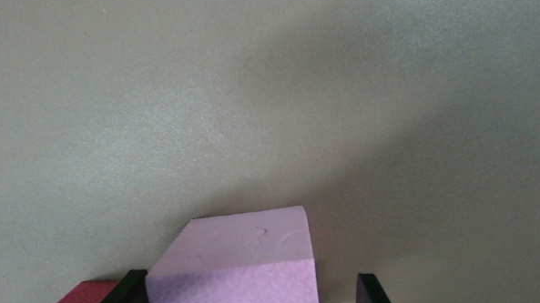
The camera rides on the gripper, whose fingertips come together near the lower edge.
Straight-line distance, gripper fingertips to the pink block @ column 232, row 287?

It's 45 mm.

